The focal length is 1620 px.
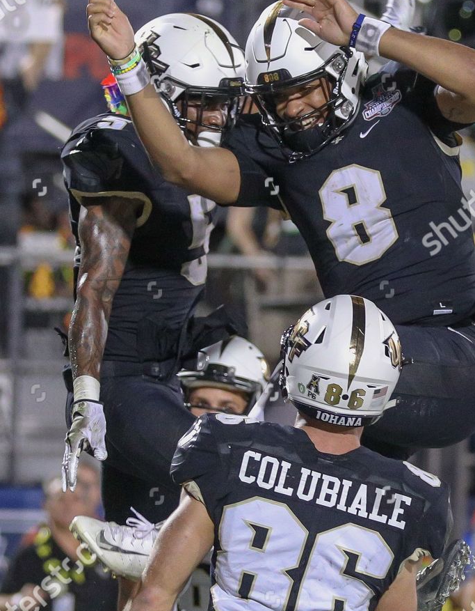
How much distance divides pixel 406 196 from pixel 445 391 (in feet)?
2.15

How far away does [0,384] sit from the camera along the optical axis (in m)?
10.00

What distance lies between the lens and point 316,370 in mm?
4458

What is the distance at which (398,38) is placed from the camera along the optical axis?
495cm

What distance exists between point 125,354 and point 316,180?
0.95 meters

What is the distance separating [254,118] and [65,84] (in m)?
6.39

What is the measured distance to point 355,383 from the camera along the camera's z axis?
4442mm

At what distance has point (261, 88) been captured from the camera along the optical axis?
5.18 meters

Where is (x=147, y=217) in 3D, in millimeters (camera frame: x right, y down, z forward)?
(-311, -305, 5653)

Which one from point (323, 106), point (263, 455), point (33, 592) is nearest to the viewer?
point (263, 455)

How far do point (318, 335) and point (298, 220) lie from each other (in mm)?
1058

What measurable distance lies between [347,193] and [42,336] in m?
5.08

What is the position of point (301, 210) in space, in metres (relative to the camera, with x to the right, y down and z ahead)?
(0.21, -0.32, 5.45)

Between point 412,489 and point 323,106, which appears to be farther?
point 323,106

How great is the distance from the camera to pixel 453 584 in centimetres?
547

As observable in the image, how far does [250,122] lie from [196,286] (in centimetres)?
68

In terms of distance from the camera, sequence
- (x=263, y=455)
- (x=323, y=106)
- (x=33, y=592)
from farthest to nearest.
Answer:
(x=33, y=592), (x=323, y=106), (x=263, y=455)

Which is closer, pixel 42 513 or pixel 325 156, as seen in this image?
pixel 325 156

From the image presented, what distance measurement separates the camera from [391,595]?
452 cm

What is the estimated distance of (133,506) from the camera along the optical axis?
5.80 m

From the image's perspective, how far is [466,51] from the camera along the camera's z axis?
5058 millimetres

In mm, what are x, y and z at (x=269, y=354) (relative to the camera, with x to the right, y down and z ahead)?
(193, 294, 9785)

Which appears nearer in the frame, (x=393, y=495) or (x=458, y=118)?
(x=393, y=495)
